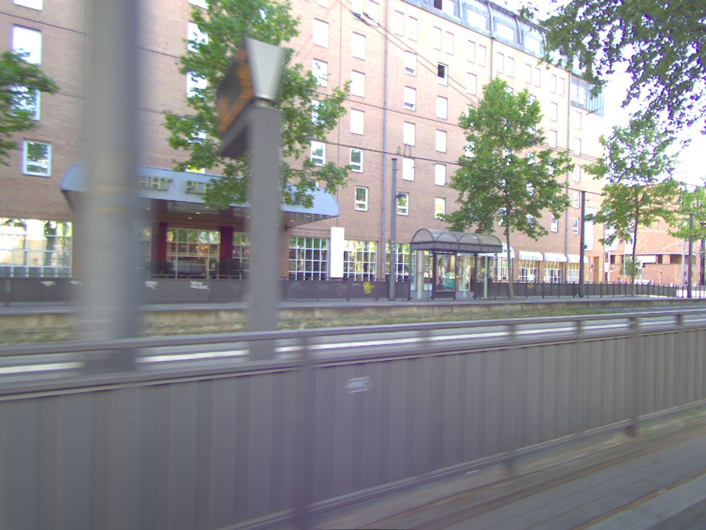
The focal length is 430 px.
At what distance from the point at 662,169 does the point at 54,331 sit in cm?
3301

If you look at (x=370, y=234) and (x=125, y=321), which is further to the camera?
(x=370, y=234)

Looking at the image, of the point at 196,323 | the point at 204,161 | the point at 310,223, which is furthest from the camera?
the point at 310,223

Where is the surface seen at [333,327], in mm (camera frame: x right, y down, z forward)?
(-495, 1552, 11277)

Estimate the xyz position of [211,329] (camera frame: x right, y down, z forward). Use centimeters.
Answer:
(-341, 149, 1064)

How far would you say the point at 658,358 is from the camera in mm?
3657

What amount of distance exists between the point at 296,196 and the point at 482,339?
12.3 meters

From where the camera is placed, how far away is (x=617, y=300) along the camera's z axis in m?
22.9

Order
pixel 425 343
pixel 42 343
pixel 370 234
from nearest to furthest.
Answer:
1. pixel 425 343
2. pixel 42 343
3. pixel 370 234

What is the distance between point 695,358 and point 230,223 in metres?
27.0

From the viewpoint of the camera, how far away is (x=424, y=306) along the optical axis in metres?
16.7

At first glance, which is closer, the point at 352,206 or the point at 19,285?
the point at 19,285

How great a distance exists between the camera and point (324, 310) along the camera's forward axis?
48.1ft

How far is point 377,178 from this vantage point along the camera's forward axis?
33800mm

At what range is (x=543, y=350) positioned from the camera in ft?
22.1

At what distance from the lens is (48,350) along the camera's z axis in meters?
7.63

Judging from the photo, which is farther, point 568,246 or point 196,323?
point 568,246

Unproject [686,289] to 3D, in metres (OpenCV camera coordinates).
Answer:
(25.64, 1.81, 32.25)

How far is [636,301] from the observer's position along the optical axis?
77.6 ft

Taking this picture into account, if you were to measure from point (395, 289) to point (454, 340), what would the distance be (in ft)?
41.4

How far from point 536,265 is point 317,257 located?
952 inches

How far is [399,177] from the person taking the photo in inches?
1373

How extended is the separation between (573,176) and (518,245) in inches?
472
